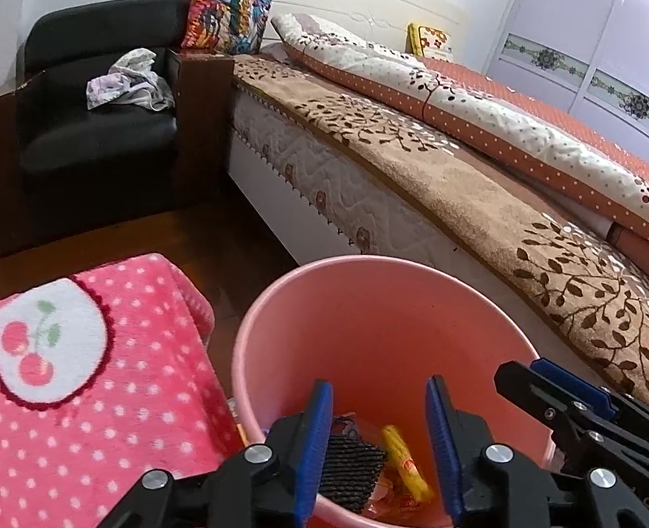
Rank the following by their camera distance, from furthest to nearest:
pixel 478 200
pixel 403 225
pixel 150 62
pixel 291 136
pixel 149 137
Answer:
1. pixel 150 62
2. pixel 149 137
3. pixel 291 136
4. pixel 403 225
5. pixel 478 200

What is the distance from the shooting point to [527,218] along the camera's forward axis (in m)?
0.486

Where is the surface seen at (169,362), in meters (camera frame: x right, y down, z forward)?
(-0.103, 0.061, 0.208)

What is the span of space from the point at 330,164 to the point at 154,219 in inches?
29.31

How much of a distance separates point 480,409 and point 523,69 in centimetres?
298.8

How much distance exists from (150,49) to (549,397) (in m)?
1.607

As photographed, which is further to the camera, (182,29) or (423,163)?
(182,29)

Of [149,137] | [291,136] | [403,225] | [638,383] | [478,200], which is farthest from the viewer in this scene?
[149,137]

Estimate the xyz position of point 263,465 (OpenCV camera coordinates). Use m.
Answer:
(-0.016, 0.046, 0.071)

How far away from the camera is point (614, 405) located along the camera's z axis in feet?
0.436

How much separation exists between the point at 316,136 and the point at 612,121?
7.801 feet

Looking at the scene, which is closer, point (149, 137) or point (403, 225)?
point (403, 225)

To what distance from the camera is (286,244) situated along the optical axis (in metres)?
0.966

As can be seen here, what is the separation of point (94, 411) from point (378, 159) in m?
0.552

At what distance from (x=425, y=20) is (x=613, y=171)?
1950mm

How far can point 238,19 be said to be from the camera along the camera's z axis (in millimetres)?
1212

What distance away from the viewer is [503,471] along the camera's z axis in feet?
0.201

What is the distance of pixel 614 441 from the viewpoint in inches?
3.06

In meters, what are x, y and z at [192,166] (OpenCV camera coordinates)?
(-0.457, -0.335, 1.121)

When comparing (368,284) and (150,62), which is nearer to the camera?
(368,284)

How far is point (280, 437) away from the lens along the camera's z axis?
87 millimetres

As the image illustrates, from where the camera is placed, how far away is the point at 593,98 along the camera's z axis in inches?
71.12

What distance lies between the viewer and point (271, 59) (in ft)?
4.126
